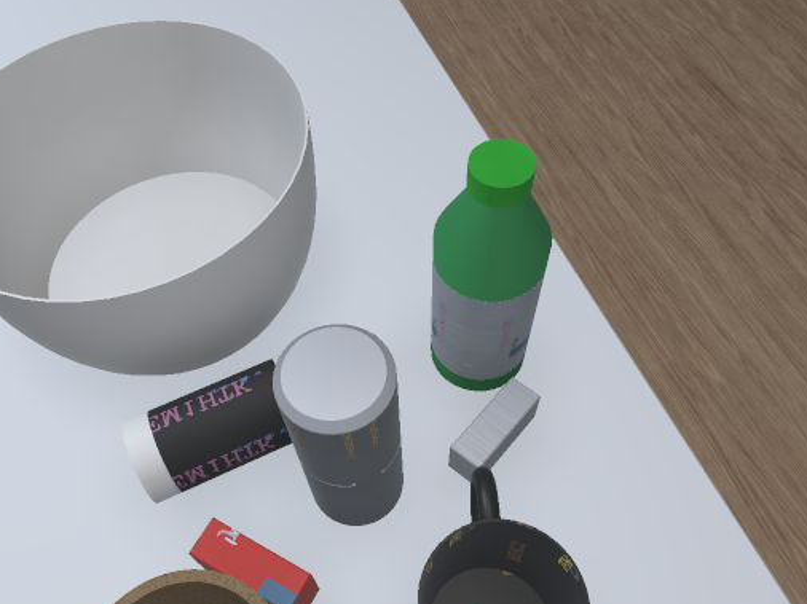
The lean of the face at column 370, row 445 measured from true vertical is 0 degrees.
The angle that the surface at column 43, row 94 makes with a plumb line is 2 degrees.
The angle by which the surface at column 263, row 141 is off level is 76 degrees.
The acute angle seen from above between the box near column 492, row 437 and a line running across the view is 50 degrees.
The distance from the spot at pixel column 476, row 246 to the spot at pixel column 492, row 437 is 115 millimetres.
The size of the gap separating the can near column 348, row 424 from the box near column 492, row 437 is 27 millimetres.
